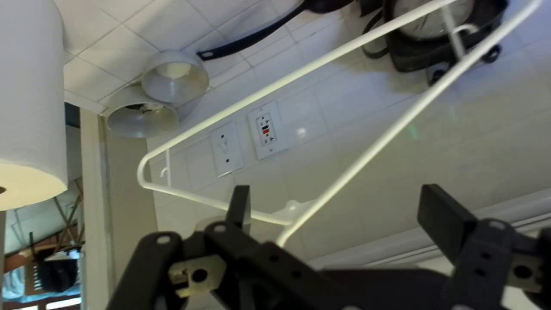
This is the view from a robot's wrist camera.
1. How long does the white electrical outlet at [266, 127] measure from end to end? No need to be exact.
~109 millimeters
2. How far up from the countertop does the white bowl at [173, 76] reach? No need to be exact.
~63 millimeters
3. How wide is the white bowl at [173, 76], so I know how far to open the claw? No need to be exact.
~125 millimeters
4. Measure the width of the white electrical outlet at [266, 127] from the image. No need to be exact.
~67 millimeters
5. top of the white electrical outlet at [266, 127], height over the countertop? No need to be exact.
~211 millimeters
